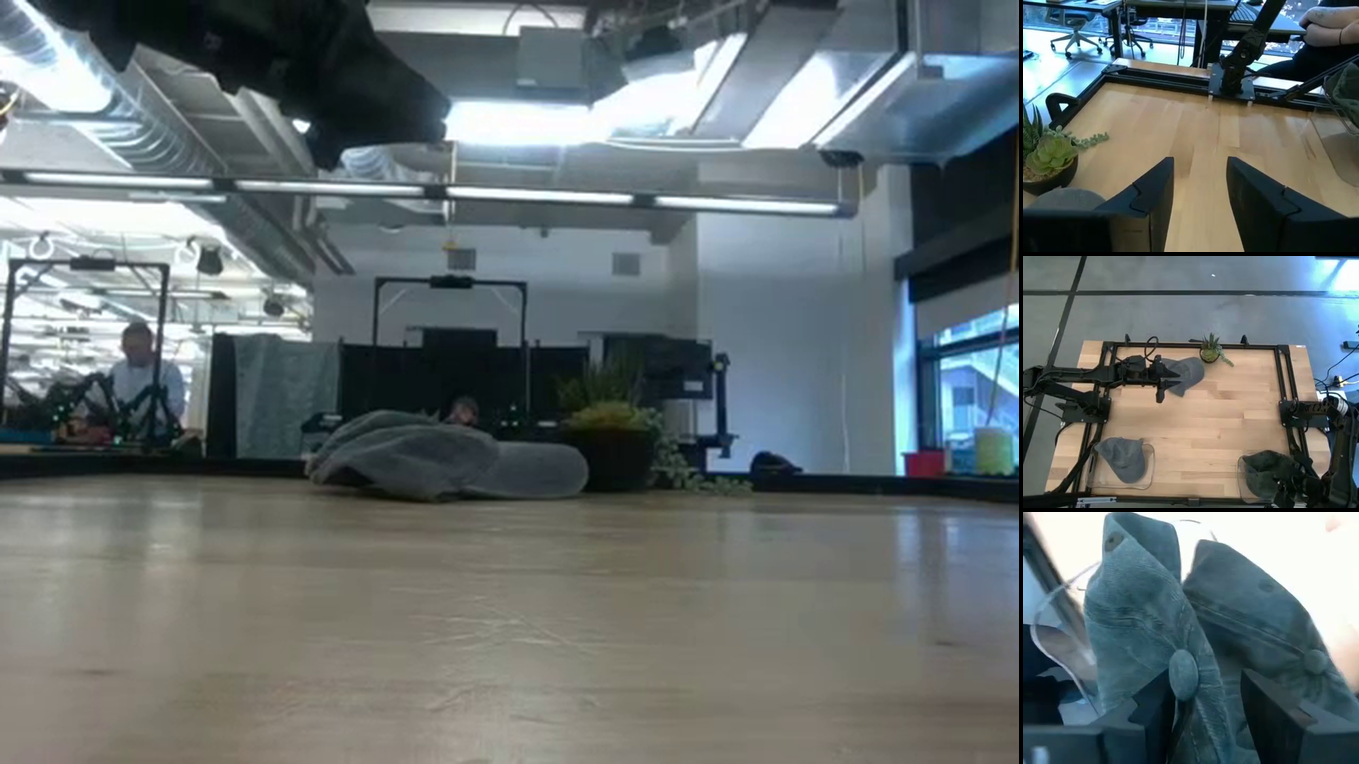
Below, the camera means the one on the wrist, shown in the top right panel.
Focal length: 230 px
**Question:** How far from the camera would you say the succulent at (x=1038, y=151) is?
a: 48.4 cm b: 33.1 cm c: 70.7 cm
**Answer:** b

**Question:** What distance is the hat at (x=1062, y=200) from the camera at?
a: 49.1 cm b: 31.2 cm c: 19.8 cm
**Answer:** b

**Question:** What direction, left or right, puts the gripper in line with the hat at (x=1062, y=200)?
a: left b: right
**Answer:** a

